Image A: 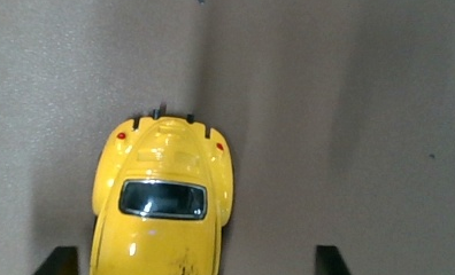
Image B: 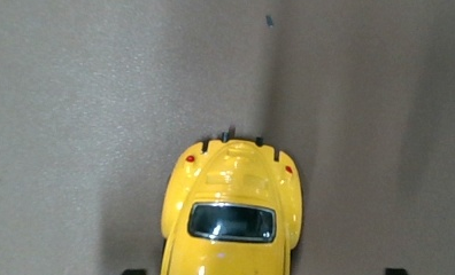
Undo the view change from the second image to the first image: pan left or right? left
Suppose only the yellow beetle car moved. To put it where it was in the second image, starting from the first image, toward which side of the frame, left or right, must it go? right
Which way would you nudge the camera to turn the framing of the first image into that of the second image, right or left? left
